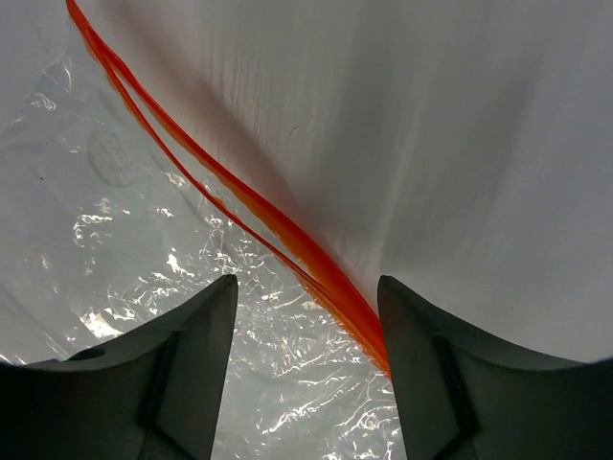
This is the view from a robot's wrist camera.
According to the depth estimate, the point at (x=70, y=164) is sixteen centimetres from the camera.
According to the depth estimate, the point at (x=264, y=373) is twenty centimetres from the camera.
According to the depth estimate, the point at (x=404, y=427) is eleven centimetres from the camera.
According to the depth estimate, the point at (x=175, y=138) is fifteen centimetres from the camera.
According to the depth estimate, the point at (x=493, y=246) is fifteen centimetres from the camera.
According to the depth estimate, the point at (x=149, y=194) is sixteen centimetres from the camera.
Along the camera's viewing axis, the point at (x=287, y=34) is twelve centimetres out.
